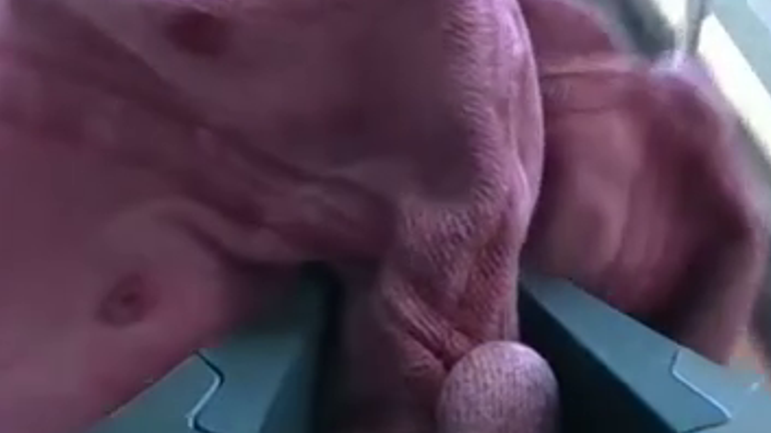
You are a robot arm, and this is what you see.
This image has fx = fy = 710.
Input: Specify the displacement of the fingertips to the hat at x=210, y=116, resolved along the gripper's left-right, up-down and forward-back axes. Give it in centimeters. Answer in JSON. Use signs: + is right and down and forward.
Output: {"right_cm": -3, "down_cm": -3, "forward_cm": 0}
